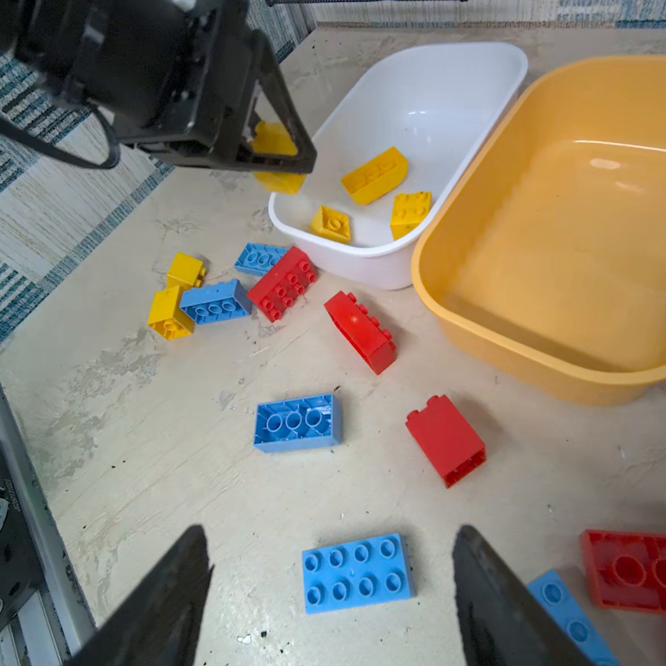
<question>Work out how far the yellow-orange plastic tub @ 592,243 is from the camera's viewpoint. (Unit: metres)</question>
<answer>Approximately 0.294 m</answer>
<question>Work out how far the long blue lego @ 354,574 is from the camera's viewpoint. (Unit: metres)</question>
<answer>Approximately 0.230 m</answer>
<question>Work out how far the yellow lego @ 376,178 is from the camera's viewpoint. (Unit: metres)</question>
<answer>Approximately 0.386 m</answer>
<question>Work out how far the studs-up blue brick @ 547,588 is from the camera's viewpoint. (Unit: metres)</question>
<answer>Approximately 0.198 m</answer>
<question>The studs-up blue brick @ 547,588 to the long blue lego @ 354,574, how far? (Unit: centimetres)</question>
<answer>Approximately 10.4 cm</answer>
